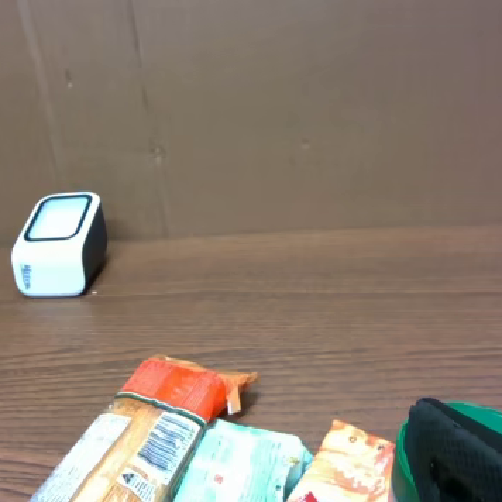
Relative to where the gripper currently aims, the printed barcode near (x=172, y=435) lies 1.1 cm to the left and 15.3 cm down.
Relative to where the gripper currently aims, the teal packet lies 3.7 cm to the right and 15.6 cm down.
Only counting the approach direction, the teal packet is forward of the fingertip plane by 12.5 cm.
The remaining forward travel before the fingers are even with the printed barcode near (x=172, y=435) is 14.2 cm.
